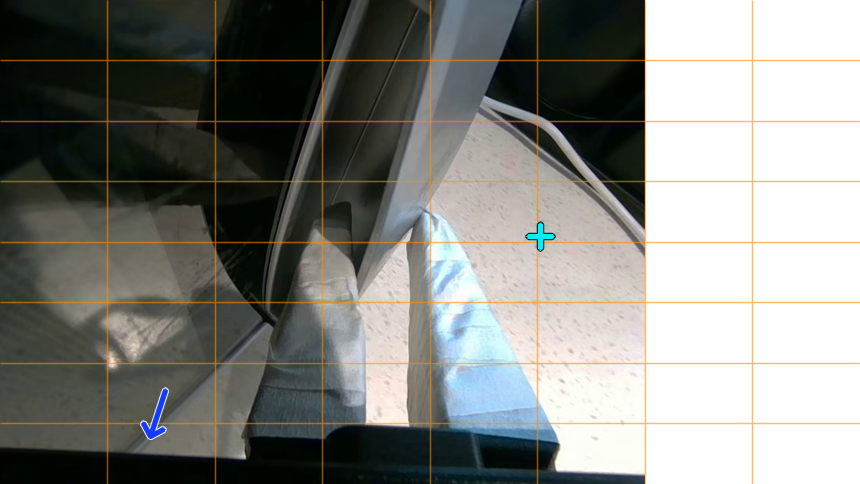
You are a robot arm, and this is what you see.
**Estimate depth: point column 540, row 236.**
around 13.1 in

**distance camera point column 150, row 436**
around 9.2 in

